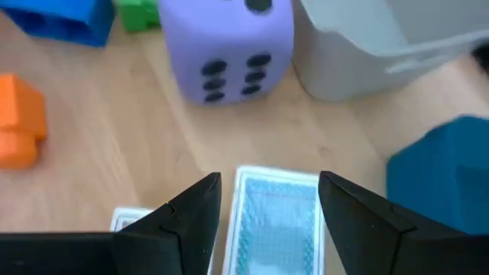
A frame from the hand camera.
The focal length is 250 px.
Work out how much the end effector should move sideways and vertically to point at the card located at (276, 221). Answer in a sentence.
Jog 1.1 cm right and 5.8 cm down.
Tell me the sideways offset of the purple die located at (228, 42) relative to the end effector. Tell me briefly.
Approximately 2.0 cm left.
Does the robot need to move its hand up or down, as its camera sees things, to point at the purple die located at (228, 42)? Tell me briefly.
Up.
What's the remaining forward stroke to the purple die located at (228, 42)? Tell me briefly.
Close to 5.2 cm.
Approach-axis distance from fingertips to the card located at (276, 221), please. Tell me briefly.
Close to 4.3 cm.
